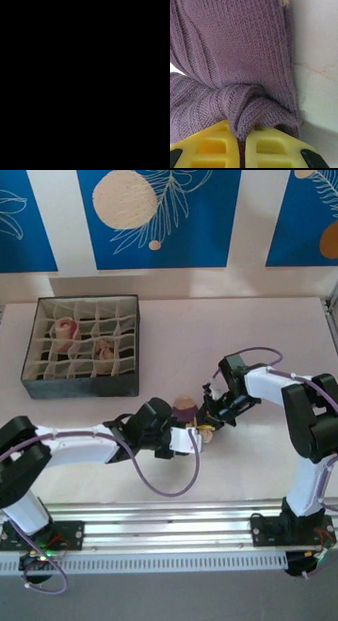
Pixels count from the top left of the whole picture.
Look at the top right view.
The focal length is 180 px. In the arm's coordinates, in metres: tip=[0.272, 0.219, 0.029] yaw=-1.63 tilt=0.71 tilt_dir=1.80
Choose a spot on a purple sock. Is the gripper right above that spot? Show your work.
Purple sock: at (231, 37)
Spot straight below the gripper: (262, 106)
Error right in the picture: about -0.011 m
Error up in the picture: about 0.047 m
Picture right, in the arm's axes = (cos(yaw), sin(yaw)) = (cos(-1.63), sin(-1.63)) = (-0.059, -0.998)
Picture up, in the arm's axes = (-sin(yaw), cos(yaw)) = (0.998, -0.059)
Move = error right * picture right + error up * picture up = -0.011 * (-0.059, -0.998) + 0.047 * (0.998, -0.059) = (0.048, 0.008) m
Goal = tip + move = (0.272, 0.219) + (0.048, 0.008) = (0.320, 0.227) m
Length of the move = sqrt(0.048^2 + 0.008^2) = 0.049 m
Lined up (within 0.02 m)? 0.049 >= 0.02, so no
